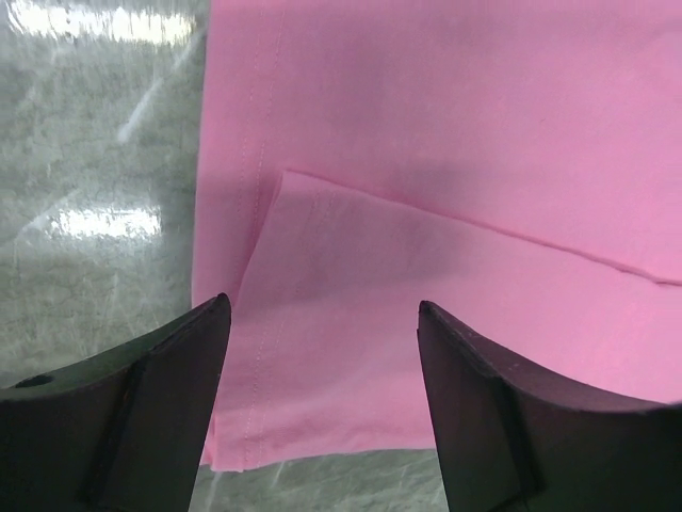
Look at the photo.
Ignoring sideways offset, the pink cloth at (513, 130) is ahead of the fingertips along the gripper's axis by 6.4 centimetres.
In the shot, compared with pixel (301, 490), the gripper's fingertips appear higher.
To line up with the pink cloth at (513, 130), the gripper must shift right.
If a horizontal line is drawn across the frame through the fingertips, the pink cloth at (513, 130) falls above it.
